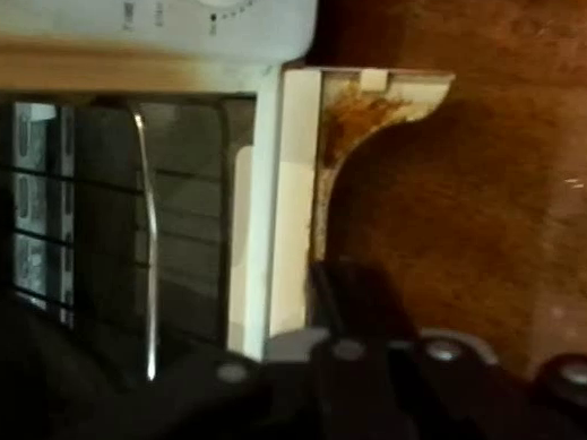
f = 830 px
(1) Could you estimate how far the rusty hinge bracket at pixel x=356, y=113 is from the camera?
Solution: Its depth is about 23.1 cm.
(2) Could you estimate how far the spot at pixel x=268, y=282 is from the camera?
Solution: Its depth is about 25.4 cm.
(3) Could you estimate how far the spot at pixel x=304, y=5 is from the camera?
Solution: Its depth is about 23.4 cm.
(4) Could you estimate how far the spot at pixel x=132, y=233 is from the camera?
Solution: Its depth is about 29.8 cm.
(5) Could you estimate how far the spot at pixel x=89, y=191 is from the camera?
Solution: Its depth is about 30.9 cm.
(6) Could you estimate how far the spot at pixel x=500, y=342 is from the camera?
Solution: Its depth is about 23.9 cm.
